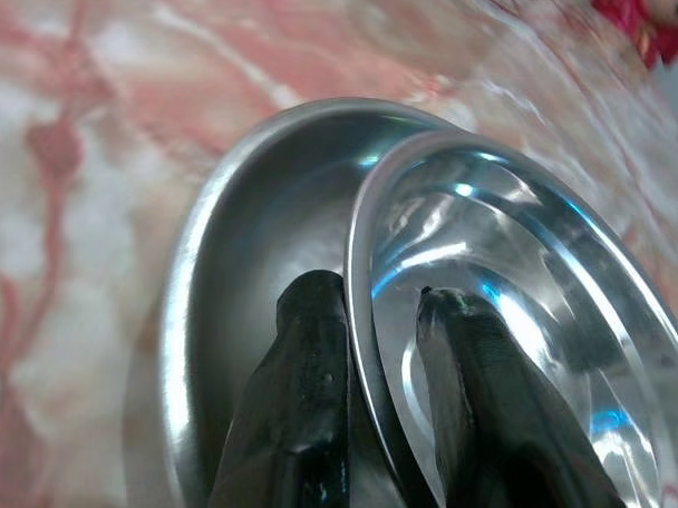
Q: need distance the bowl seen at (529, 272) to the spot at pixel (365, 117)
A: Approx. 0.089 m
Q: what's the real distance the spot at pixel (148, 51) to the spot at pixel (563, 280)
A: Approx. 0.186 m
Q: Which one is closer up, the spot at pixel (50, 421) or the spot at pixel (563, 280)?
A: The spot at pixel (50, 421)
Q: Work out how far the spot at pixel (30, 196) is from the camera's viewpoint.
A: Approx. 0.122 m
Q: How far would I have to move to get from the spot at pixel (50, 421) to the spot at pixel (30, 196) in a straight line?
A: Approx. 0.061 m
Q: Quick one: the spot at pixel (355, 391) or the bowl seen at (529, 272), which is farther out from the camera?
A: The bowl seen at (529, 272)
